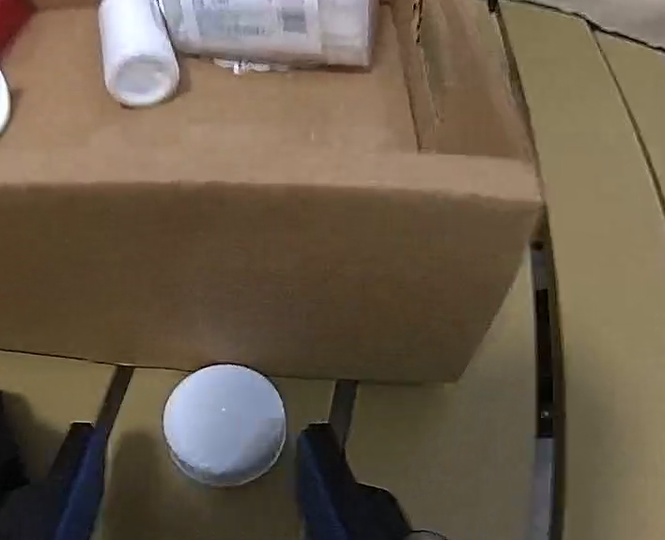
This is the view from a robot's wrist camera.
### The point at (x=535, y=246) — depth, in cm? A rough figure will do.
19 centimeters

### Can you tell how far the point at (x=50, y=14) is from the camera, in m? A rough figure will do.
0.26 meters

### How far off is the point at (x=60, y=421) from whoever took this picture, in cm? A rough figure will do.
13 centimeters

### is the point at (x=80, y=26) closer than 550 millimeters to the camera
yes

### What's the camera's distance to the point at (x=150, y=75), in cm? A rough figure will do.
20 centimeters

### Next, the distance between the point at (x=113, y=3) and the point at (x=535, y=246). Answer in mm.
193 millimeters

